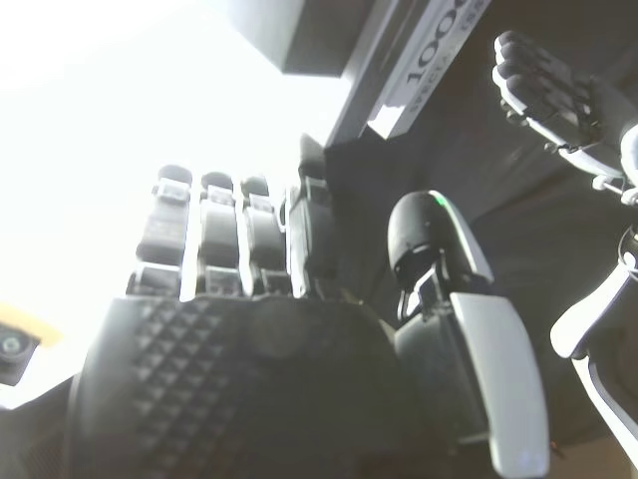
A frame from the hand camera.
### Could you estimate how far the spot at column 586, row 180 is from the camera in millimetres?
about 595 mm

